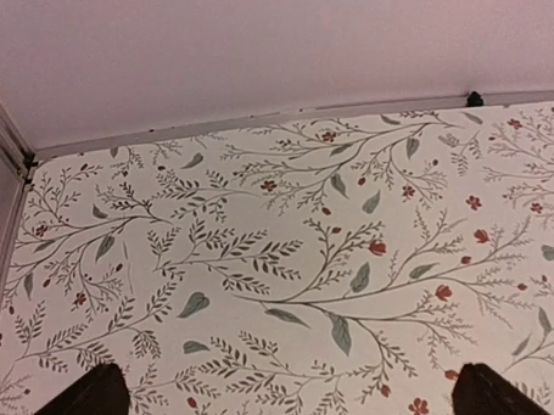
The estimated depth of point (x=491, y=35) from the camera is 42 centimeters.
As the crow flies, point (x=520, y=224) to point (x=67, y=101) is 53 centimeters.
In camera coordinates, point (x=206, y=317) has a depth of 35 centimeters.
Comparing how far point (x=502, y=139) and point (x=520, y=224) are from the camera, the farther is point (x=502, y=139).
The distance from point (x=502, y=139) to point (x=387, y=62) is 17 centimeters.
From the lens, point (x=67, y=101) is about 45 centimeters away.
Point (x=488, y=310) has a depth from the camera of 33 centimeters.
